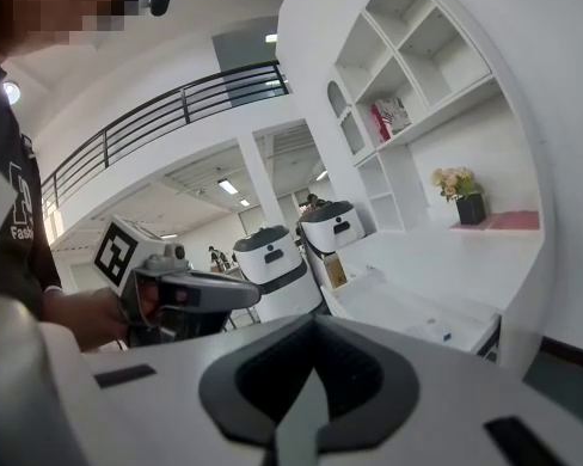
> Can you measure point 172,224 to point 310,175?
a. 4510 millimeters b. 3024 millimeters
a
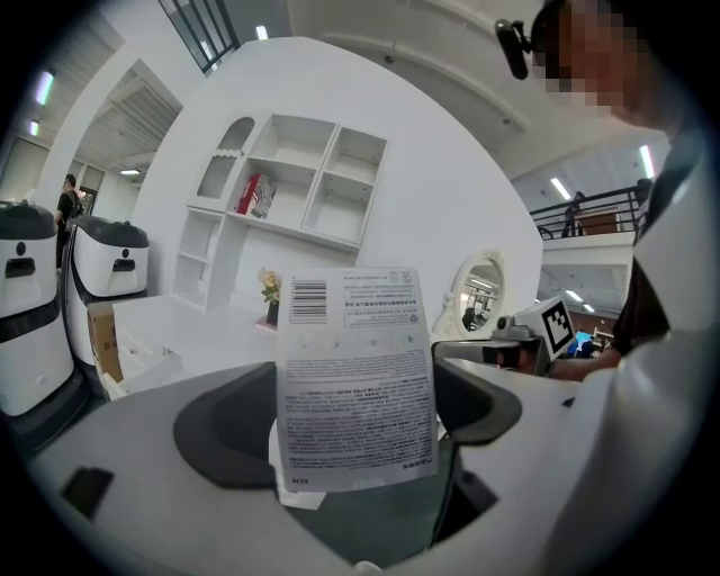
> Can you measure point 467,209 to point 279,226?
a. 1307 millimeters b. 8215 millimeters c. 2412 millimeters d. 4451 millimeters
a
